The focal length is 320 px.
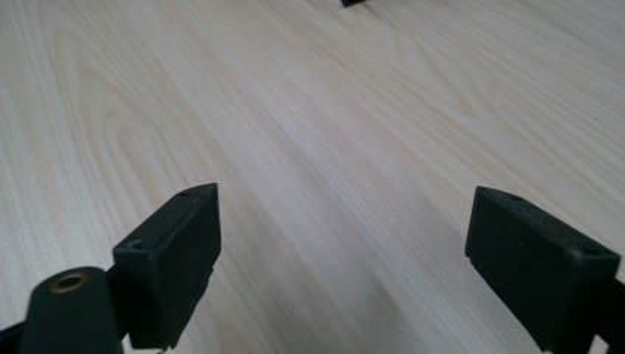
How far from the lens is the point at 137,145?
0.16 metres

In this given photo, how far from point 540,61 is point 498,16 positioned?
0.05m

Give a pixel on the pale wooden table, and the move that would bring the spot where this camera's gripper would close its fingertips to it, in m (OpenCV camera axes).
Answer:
(310, 133), offset (-0.010, -0.029, 0.057)

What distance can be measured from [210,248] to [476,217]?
7.5 cm

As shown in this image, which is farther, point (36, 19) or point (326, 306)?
point (36, 19)

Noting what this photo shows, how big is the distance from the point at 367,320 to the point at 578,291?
3.09 inches

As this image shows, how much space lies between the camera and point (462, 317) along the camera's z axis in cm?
12.9

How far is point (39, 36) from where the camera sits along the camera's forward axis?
0.620 ft

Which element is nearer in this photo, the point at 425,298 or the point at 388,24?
the point at 425,298

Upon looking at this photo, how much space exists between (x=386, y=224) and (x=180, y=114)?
0.391 ft

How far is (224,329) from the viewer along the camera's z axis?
0.12 m

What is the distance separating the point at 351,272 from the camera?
0.13m

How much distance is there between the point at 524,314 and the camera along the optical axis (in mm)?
74

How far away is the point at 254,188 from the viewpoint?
15.0 centimetres

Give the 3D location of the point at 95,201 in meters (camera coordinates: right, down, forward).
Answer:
(-0.096, 0.011, 0.140)

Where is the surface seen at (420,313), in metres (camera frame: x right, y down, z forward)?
(0.044, 0.055, 0.128)

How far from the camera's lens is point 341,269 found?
0.14 metres

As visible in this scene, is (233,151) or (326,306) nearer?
(326,306)
